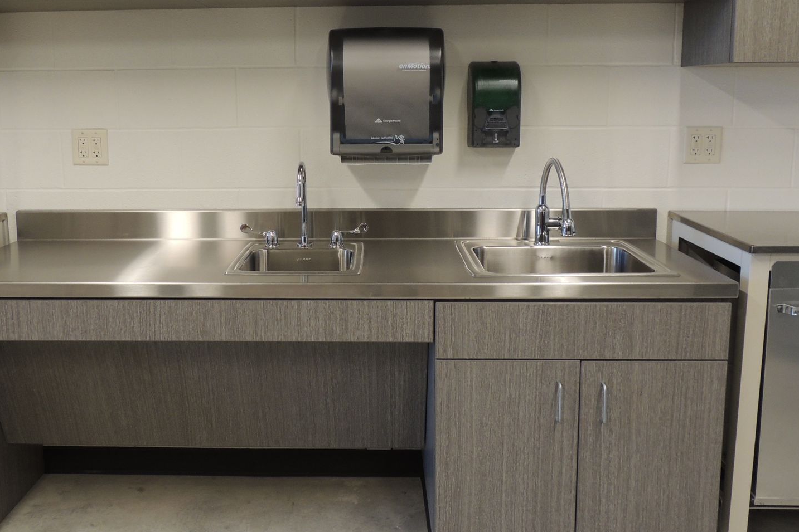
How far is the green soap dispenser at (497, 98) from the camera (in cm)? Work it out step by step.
Edge pixels: (494, 61), (494, 147)
Actual span ~ 25.2 cm
Apparent span = 147 - 61 = 86 px
Focal length ~ 690 px
Distance = focal length * actual span / apparent span = 690 * 25.2 / 86 = 202.2 cm
